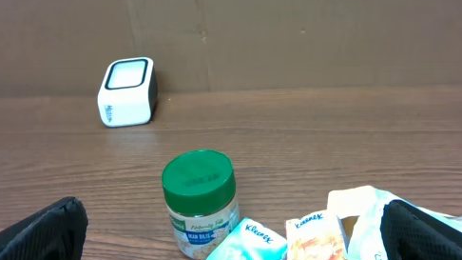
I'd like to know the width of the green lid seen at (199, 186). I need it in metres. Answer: 0.059 metres
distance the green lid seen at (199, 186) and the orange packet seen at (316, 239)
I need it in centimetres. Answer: 11.0 centimetres
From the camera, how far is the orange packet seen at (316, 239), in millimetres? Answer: 262 millimetres
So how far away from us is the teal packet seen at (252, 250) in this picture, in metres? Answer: 0.262 metres
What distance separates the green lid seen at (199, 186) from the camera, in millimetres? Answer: 259 millimetres
